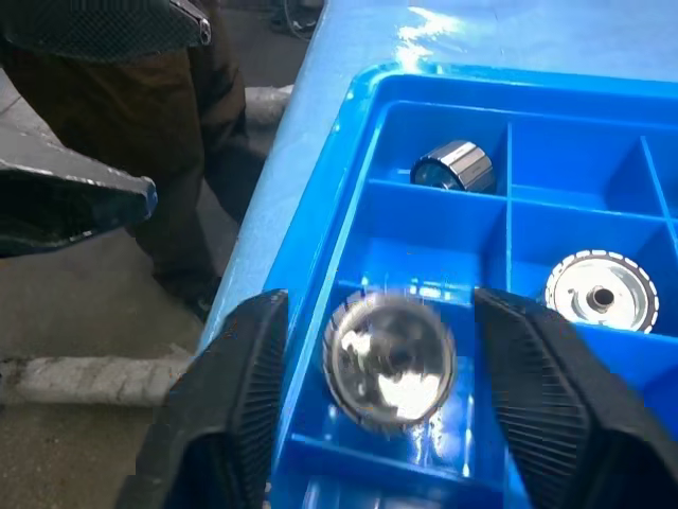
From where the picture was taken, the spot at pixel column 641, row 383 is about 145 millimeters away.
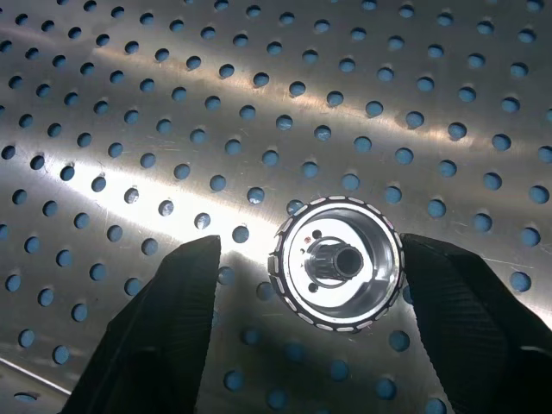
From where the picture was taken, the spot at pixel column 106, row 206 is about 139 millimeters away.
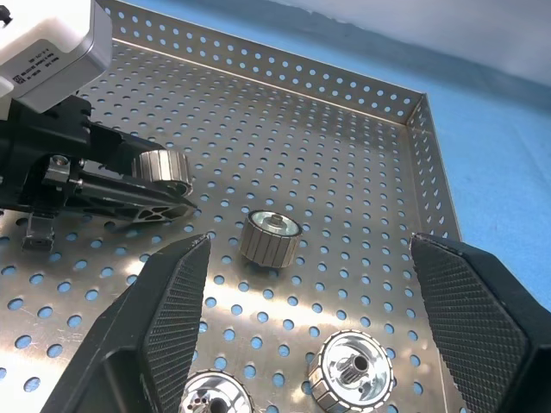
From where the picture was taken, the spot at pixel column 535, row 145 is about 460 millimeters away.
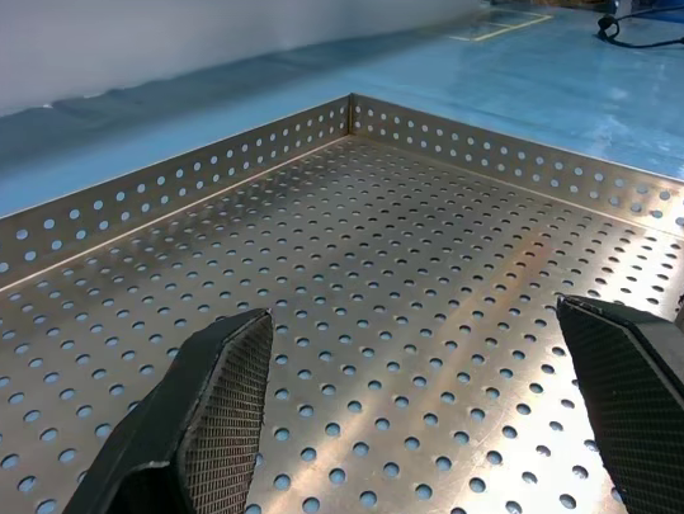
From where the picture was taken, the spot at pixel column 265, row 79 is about 624 millimeters away.
